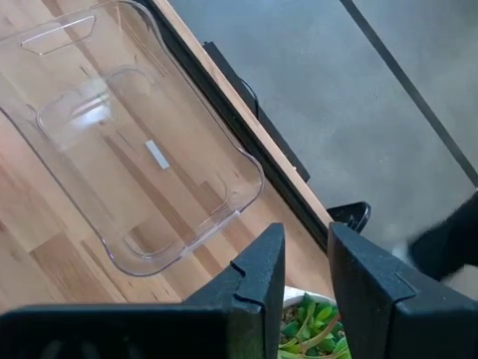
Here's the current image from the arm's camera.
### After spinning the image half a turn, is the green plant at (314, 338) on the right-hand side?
No

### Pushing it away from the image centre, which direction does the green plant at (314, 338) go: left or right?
Right

